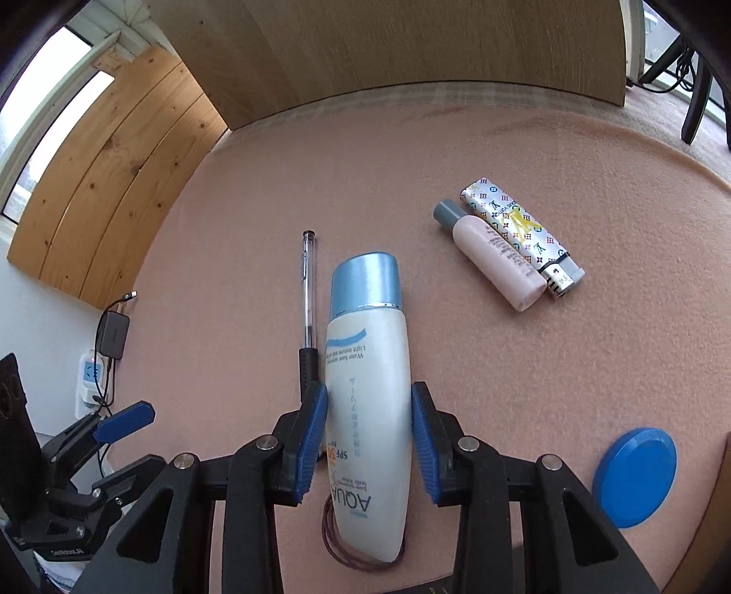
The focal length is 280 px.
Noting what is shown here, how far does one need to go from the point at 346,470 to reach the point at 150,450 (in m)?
0.254

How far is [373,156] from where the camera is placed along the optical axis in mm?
195

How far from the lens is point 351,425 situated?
0.342 ft

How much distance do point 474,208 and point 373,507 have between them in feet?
0.504

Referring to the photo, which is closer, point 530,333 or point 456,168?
point 530,333

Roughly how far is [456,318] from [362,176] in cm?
12.8

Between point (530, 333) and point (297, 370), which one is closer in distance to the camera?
point (530, 333)

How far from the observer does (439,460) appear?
0.233ft

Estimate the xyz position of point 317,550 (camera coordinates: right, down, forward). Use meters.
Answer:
(-0.029, 0.136, 0.119)

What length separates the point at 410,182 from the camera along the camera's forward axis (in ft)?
0.565

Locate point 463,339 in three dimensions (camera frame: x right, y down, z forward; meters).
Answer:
(0.046, 0.012, 0.130)

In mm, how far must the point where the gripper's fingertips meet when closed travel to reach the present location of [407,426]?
29

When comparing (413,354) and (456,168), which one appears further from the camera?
(456,168)

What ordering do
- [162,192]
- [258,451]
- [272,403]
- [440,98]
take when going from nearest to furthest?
[258,451]
[272,403]
[440,98]
[162,192]

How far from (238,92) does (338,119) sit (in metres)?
0.211

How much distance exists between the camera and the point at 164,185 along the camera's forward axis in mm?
334

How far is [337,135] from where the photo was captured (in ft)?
0.738

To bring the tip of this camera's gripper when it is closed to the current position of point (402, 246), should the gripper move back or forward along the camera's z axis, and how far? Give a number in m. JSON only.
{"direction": "forward", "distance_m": 0.030}

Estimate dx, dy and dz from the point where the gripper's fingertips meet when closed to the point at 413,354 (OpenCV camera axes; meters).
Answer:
(0.022, -0.017, 0.009)

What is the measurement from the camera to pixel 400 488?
9.6cm

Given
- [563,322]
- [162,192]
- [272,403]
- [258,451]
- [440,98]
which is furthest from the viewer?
[162,192]

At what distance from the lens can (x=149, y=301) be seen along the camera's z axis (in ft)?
0.925

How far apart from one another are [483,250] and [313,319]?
104 millimetres

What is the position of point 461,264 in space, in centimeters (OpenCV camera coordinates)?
(5.0, -2.7, 14.2)

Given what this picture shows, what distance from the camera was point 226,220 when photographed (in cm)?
25.1

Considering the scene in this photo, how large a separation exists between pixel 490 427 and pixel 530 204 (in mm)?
123

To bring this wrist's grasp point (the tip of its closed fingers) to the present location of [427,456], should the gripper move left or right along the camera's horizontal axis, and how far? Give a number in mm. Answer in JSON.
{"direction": "right", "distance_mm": 18}
